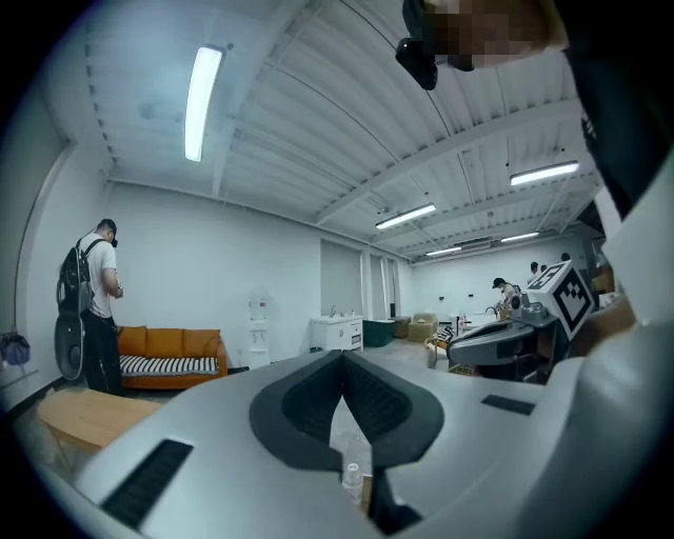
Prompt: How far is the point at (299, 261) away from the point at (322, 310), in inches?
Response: 44.1in.

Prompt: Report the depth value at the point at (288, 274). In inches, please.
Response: 113.5in.

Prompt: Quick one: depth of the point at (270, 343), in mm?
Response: 2436mm.

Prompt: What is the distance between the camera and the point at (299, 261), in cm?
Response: 310.1cm.

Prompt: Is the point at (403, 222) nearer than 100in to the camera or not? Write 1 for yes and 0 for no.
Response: 0

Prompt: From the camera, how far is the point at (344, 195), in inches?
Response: 102.5in.

